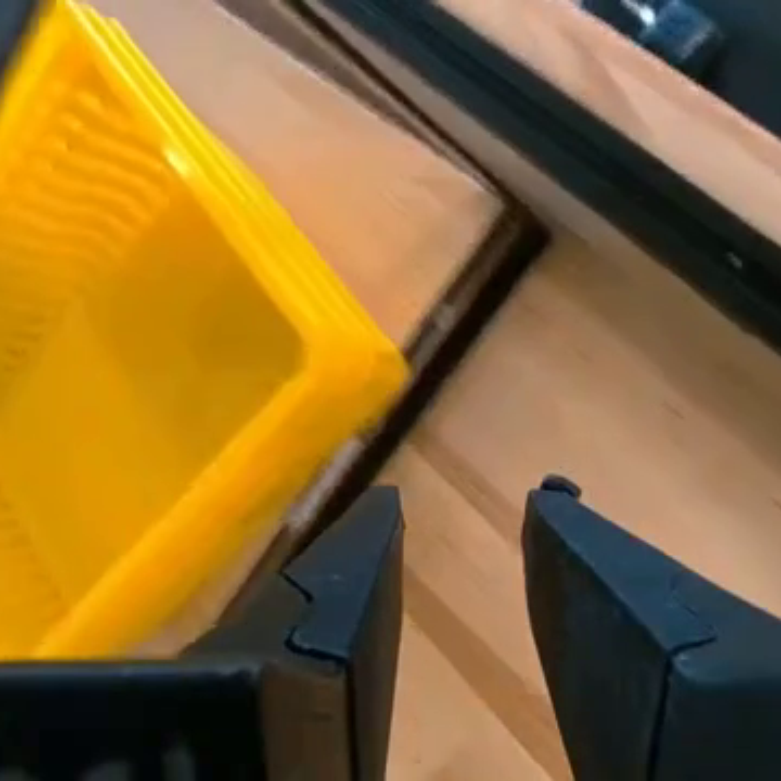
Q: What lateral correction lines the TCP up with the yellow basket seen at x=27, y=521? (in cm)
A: left 13.4
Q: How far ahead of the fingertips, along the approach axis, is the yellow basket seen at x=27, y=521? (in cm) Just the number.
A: 10.5
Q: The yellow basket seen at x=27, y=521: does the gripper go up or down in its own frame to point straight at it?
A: down
